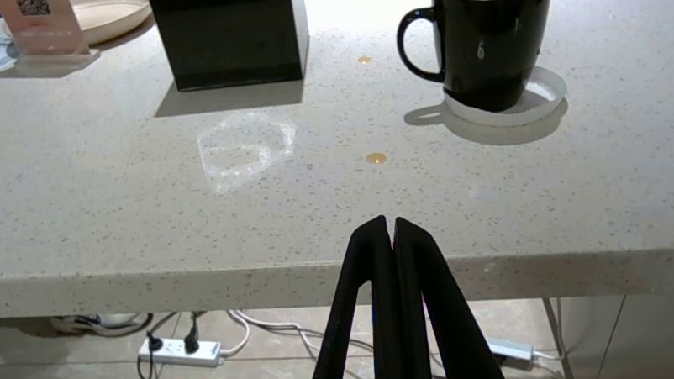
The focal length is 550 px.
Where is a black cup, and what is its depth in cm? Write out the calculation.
Pixel: (487, 13)
Edges: (416, 9), (539, 47)
Apparent span = sqrt((539 - 416)^2 + (47 - 9)^2) = 129 px
Actual span: about 10.1 cm
Depth = focal length * actual span / apparent span = 550 * 10.1 / 129 = 43.1 cm
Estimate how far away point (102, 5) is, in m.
0.774
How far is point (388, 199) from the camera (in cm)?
38.1
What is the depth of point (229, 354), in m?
1.399
